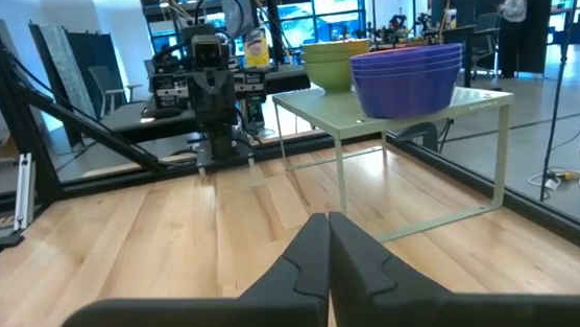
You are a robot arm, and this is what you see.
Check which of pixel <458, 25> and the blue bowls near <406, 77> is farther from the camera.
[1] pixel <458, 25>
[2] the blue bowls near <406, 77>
1
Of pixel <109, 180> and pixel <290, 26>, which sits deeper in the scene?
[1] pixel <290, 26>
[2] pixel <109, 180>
1
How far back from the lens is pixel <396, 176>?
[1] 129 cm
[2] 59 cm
2
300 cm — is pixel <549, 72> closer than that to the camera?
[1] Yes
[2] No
2
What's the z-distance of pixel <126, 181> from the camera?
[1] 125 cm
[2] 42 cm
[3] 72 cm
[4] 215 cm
3
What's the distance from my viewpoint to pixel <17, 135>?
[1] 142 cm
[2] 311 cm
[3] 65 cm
3
